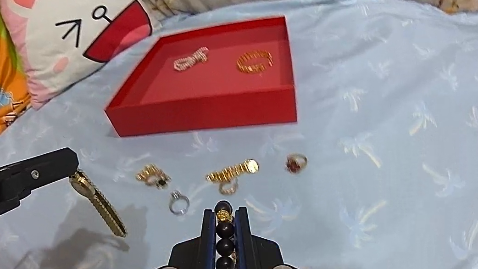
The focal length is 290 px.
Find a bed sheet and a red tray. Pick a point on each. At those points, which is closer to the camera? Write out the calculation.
Bed sheet: pixel (444, 187), depth ≈ 20.8 cm
Red tray: pixel (271, 92), depth ≈ 29.6 cm
Depths: 20.8 < 29.6
Closer: bed sheet
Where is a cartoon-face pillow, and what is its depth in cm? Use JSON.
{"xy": [67, 19], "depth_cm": 51.3}
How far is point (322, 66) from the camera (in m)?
0.393
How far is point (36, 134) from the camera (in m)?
0.457
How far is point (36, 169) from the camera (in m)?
0.141
